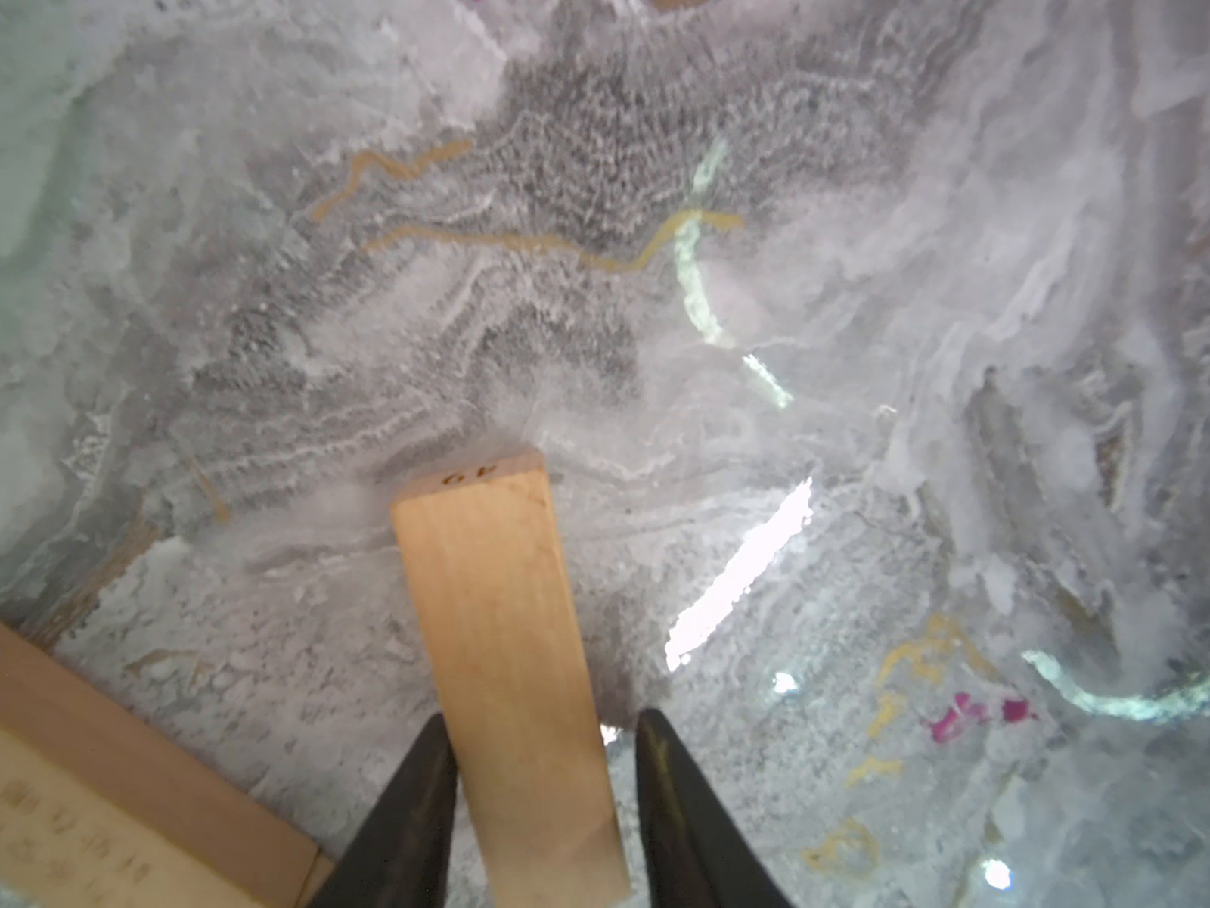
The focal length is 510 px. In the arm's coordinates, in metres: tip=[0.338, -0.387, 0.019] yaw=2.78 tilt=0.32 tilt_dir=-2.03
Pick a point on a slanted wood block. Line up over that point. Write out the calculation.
Slanted wood block: at (475, 527)
Spot straight below the gripper: (547, 733)
Gap right in the image ≈ -0.011 m
Gap up in the image ≈ 0.042 m
Image right, in the arm's axes = (cos(yaw), sin(yaw)) = (cos(2.78), sin(2.78)) = (-0.935, 0.354)
Image up, in the arm's axes = (-sin(yaw), cos(yaw)) = (-0.354, -0.935)
Move = gap right × image right + gap up × image up = -0.011 × (-0.935, 0.354) + 0.042 × (-0.354, -0.935) = (-0.005, -0.043) m
Target = tip + move = (0.338, -0.387) + (-0.005, -0.043) = (0.333, -0.430) m
Distance to move = √((-0.005)² + (-0.043)²) = 0.043 m
Lined up to begin with (within 0.02 m)? 0.043 ≥ 0.02, so no
